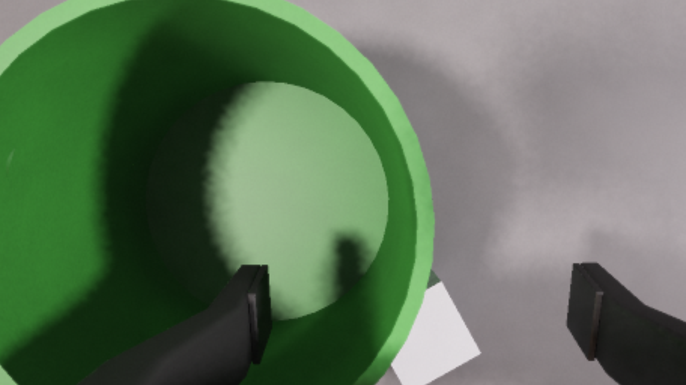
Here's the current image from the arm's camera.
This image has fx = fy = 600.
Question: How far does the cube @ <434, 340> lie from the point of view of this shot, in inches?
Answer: 7.0

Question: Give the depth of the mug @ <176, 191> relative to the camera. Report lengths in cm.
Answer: 19.9

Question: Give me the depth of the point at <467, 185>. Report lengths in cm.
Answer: 20.1

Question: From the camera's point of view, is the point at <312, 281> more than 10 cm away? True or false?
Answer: true

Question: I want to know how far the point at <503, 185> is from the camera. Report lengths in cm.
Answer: 20.1

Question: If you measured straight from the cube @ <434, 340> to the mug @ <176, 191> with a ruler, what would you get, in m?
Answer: 0.095

